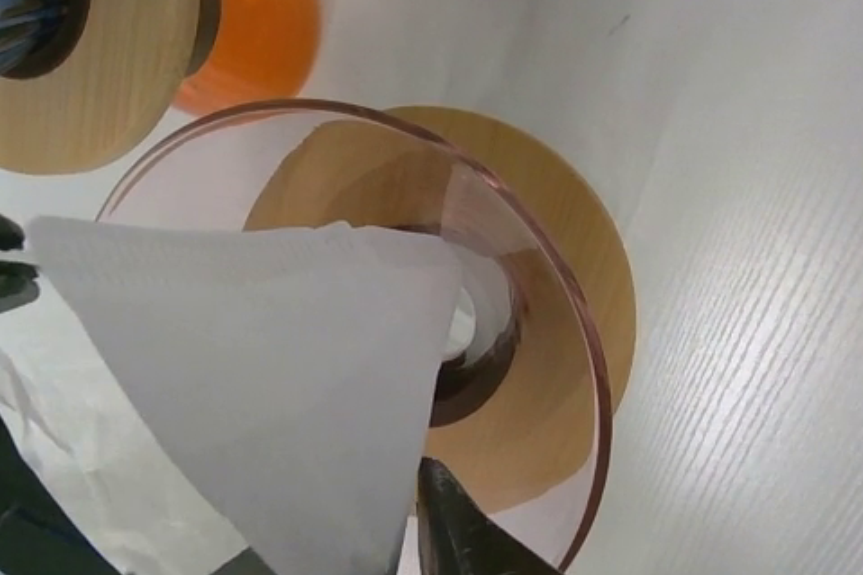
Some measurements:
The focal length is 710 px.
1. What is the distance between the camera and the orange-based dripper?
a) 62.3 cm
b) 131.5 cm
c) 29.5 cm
c
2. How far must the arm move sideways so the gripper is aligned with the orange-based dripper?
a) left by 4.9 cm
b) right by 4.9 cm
a
